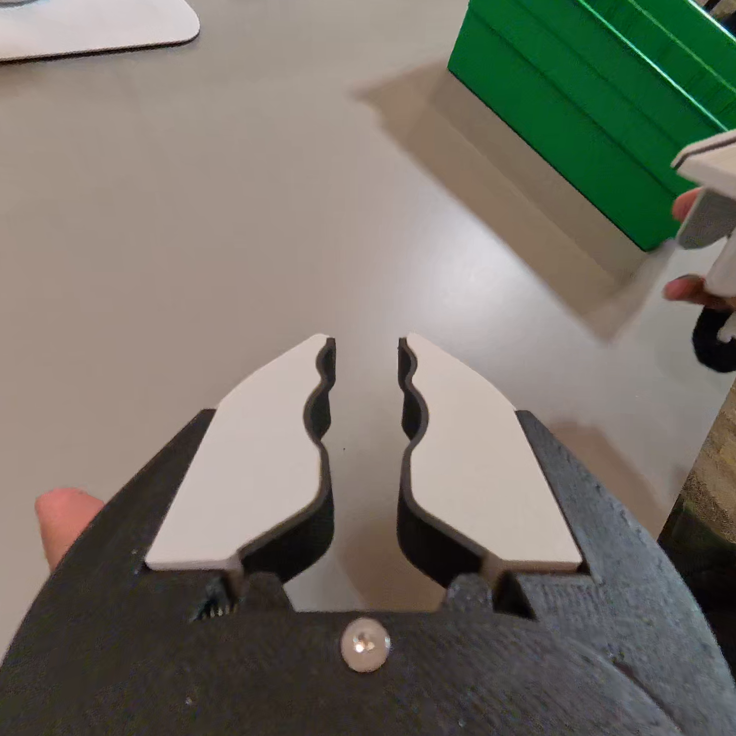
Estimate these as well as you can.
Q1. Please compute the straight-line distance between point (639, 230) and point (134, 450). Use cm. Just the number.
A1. 43.4

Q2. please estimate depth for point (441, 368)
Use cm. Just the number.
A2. 11.0

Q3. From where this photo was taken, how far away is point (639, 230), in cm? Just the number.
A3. 36.8

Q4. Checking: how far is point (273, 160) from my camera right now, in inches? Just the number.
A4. 10.9

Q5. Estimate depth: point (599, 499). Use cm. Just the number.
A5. 7.3

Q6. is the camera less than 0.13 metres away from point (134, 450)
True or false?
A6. false

